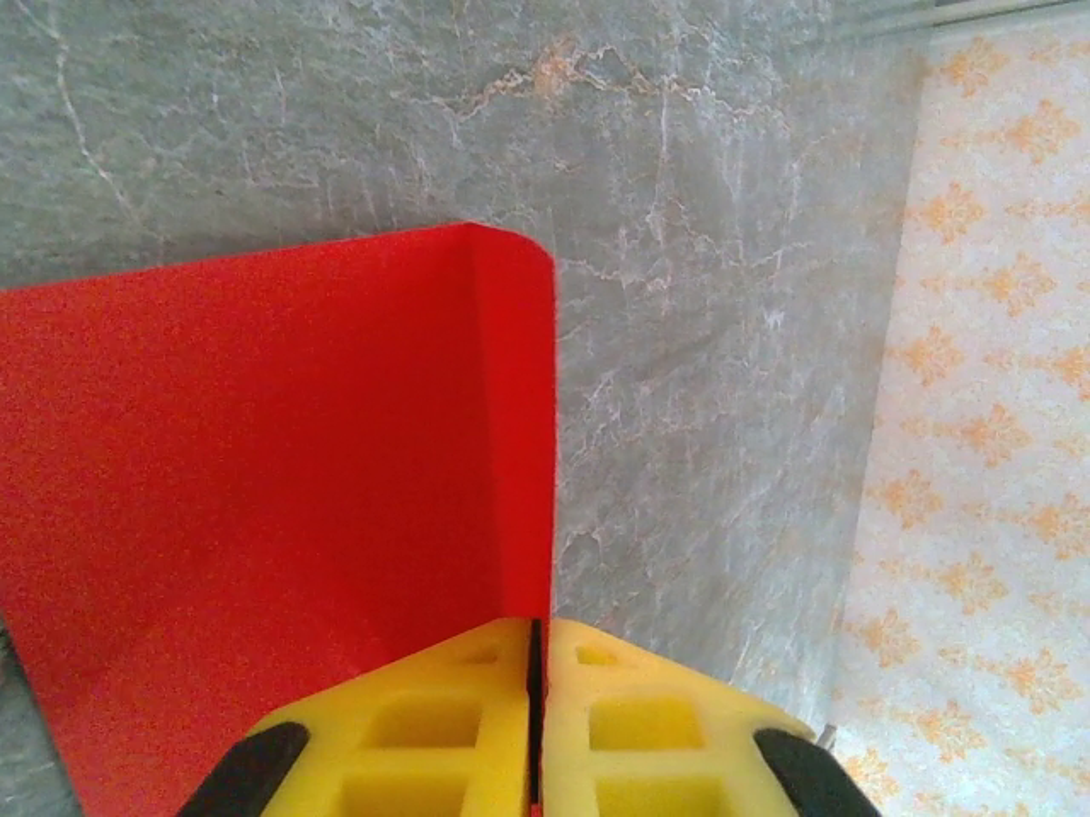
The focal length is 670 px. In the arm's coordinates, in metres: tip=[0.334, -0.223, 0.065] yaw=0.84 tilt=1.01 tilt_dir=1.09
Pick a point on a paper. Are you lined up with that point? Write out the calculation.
Paper: at (256, 511)
Spot straight below the gripper: (324, 574)
Error right in the picture ≈ -0.011 m
Error up in the picture ≈ 0.015 m
Picture right, in the arm's axes = (cos(yaw), sin(yaw)) = (cos(0.84), sin(0.84)) = (0.667, 0.745)
Picture up, in the arm's axes = (-sin(yaw), cos(yaw)) = (-0.745, 0.667)
Move = error right × picture right + error up × picture up = -0.011 × (0.667, 0.745) + 0.015 × (-0.745, 0.667) = (-0.019, 0.002) m
New position = tip + move = (0.334, -0.223) + (-0.019, 0.002) = (0.315, -0.221) m
Distance to move = √((-0.019)² + 0.002²) = 0.019 m
Lined up (within 0.02 m)? 0.019 < 0.02, so yes
